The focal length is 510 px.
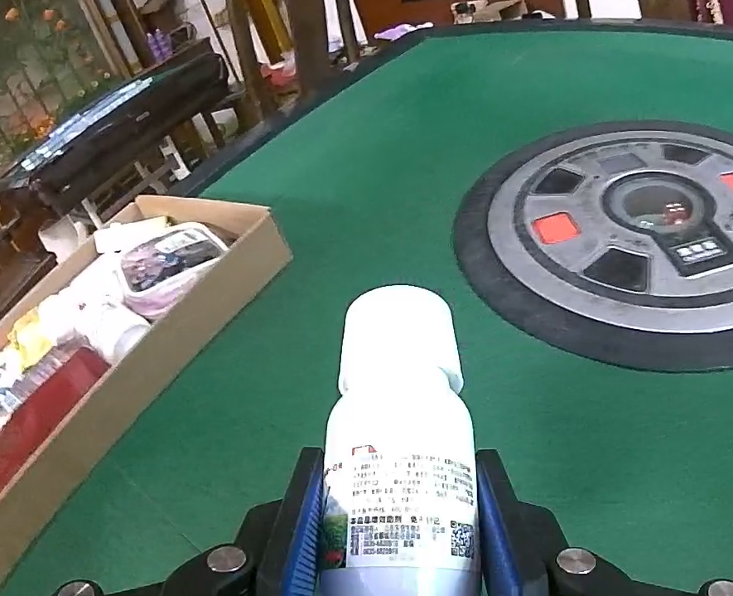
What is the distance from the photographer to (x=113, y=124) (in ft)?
4.92

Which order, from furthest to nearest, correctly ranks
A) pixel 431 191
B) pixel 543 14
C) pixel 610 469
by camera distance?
pixel 543 14 > pixel 431 191 > pixel 610 469

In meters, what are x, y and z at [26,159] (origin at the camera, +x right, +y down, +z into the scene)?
(-1.385, -0.580, 1.674)

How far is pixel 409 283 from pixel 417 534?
18.4 cm

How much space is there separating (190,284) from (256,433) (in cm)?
9.1

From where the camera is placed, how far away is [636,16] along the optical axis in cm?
171.6

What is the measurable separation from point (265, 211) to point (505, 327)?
15.7 cm

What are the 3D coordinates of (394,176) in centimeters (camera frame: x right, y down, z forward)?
(2.0, -8.9, 36.2)

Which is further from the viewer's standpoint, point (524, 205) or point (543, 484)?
point (524, 205)

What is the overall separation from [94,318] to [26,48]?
320.4 cm

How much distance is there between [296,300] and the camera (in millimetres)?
284

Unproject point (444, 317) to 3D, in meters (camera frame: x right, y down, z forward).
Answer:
(0.019, 0.005, 0.125)

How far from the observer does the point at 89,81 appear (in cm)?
272.9

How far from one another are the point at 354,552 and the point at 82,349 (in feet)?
0.87

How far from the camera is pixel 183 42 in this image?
304.6cm

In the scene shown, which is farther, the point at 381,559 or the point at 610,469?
the point at 610,469

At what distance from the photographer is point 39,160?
4.723 ft

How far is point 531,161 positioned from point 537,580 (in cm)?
29.5

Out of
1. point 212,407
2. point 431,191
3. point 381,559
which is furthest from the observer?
point 431,191

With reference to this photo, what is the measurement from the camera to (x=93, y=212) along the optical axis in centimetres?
174.3

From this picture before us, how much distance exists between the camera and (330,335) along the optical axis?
9.90 inches

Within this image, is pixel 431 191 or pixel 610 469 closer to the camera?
pixel 610 469

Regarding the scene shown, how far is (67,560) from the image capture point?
191mm
